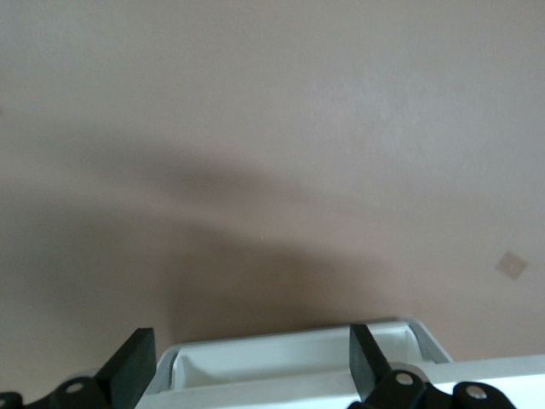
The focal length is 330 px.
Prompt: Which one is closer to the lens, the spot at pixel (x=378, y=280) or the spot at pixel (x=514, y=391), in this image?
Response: spot at pixel (x=514, y=391)

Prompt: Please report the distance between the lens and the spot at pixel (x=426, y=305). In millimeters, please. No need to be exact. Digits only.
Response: 363

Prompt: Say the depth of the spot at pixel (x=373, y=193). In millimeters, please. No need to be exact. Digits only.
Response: 337

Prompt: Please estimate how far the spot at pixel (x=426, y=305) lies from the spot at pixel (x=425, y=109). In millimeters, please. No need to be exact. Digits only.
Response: 209

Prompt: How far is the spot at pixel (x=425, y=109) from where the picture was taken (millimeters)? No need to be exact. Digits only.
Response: 318

